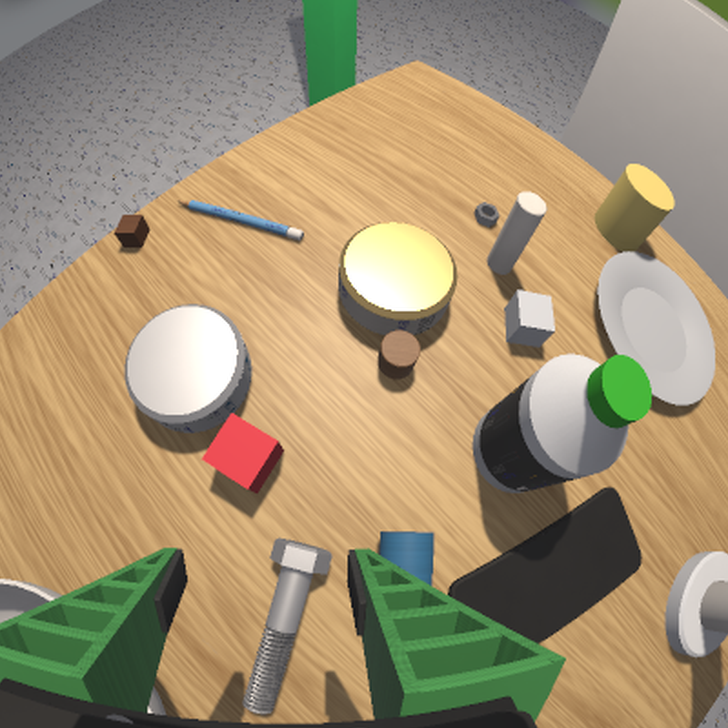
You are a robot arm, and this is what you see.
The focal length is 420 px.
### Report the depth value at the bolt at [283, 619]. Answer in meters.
0.207 meters

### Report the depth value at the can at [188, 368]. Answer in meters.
0.249 meters

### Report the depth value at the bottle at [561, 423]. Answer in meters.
0.183 meters

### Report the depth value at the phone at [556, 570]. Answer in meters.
0.244 meters

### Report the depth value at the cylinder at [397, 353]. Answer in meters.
0.275 meters

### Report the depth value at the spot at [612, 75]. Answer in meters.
0.846 meters

